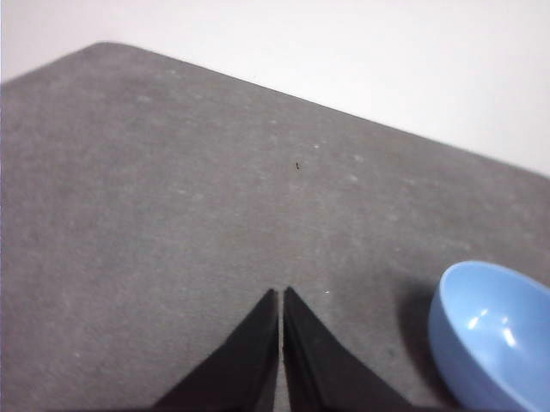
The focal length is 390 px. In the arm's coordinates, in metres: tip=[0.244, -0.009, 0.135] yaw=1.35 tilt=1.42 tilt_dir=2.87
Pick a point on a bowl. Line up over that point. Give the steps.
Bowl: pixel (494, 336)
Where the gripper would land: below the picture
Offset right in the picture ≈ 0.207 m
Offset up in the picture ≈ 0.125 m
Picture right, in the arm's axes = (cos(yaw), sin(yaw)) = (cos(1.35), sin(1.35)) = (0.219, 0.976)
Picture up, in the arm's axes = (-sin(yaw), cos(yaw)) = (-0.976, 0.219)
Move = offset right × picture right + offset up × picture up = 0.207 × (0.219, 0.976) + 0.125 × (-0.976, 0.219) = (-0.077, 0.229) m
Target = tip + move = (0.244, -0.009) + (-0.077, 0.229) = (0.167, 0.220) m
Length of the move = √((-0.077)² + 0.229²) = 0.242 m
Lined up before moving (within 0.02 m)? 0.242 ≥ 0.02, so no
